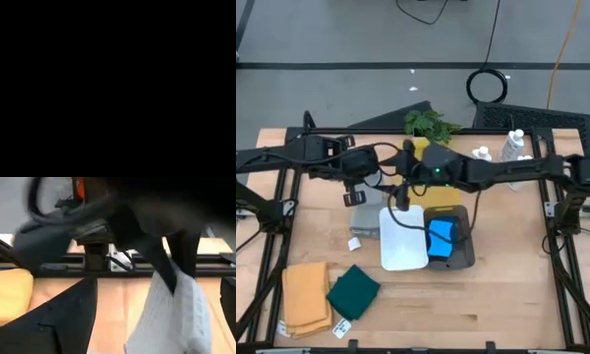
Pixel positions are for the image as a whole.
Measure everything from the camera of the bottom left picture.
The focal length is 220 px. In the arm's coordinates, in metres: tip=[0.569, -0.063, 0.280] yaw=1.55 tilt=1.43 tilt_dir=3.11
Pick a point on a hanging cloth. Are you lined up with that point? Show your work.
Hanging cloth: pixel (176, 317)
Going straight down, the gripper lands at: (161, 285)
Offset right in the picture ≈ 0.016 m
Offset up in the picture ≈ 0.017 m, ignoring height (the point only appears below the landing spot because of the viewpoint)
Picture right, in the arm's axes = (cos(yaw), sin(yaw)) = (cos(1.55), sin(1.55)) = (0.021, 1.000)
Picture up, in the arm's axes = (-sin(yaw), cos(yaw)) = (-1.000, 0.021)
Move = offset right × picture right + offset up × picture up = 0.016 × (0.021, 1.000) + 0.017 × (-1.000, 0.021) = (-0.017, 0.016) m
New position = tip + move = (0.569, -0.063) + (-0.017, 0.016) = (0.552, -0.047) m
Length of the move = √((-0.017)² + 0.016²) = 0.023 m
Lined up (within 0.02 m)? 0.023 ≥ 0.02, so no
